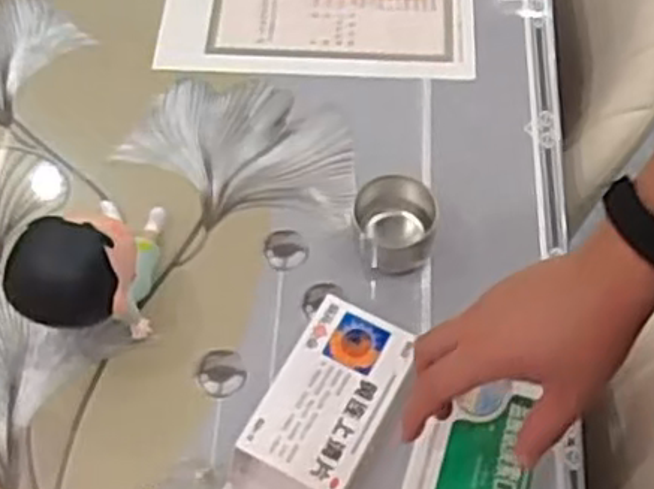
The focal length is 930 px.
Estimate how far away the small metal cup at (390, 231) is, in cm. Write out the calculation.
Edges: (395, 174), (394, 276)
Real size ≈ 8.2 cm
Apparent size = √((395 − 394)² + (276 − 174)²) = 102 px
Depth = focal length × real size ÷ apparent size = 930 × 8.2 ÷ 102 = 74.8 cm
